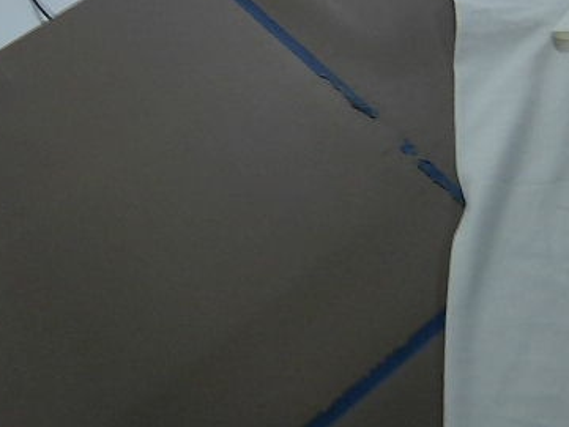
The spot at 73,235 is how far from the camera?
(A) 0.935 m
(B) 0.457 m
(B)
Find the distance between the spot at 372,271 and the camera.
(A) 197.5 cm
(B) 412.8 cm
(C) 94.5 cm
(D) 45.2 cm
(D)
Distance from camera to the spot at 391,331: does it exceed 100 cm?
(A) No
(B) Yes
(A)
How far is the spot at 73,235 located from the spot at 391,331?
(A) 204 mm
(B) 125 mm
(A)
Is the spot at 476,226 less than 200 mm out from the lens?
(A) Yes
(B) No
(B)
